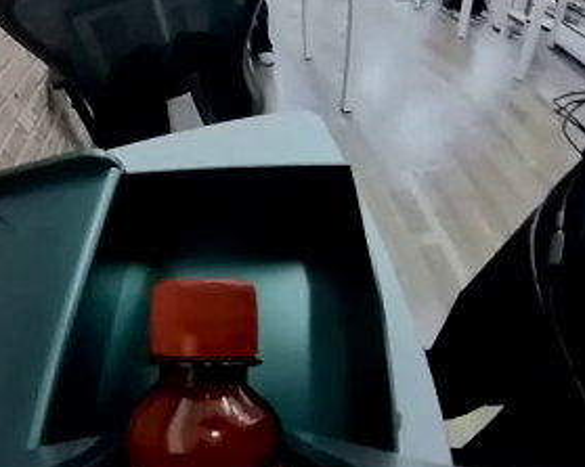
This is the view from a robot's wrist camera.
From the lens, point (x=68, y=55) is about 18.8 inches away.
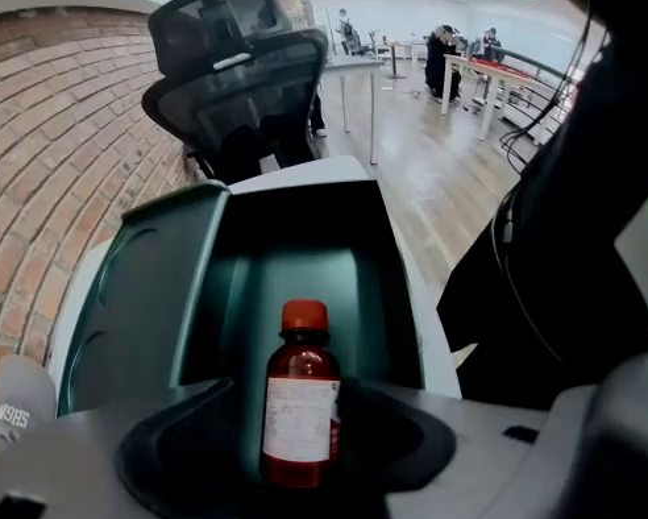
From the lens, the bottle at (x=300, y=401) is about 2.8 inches away.
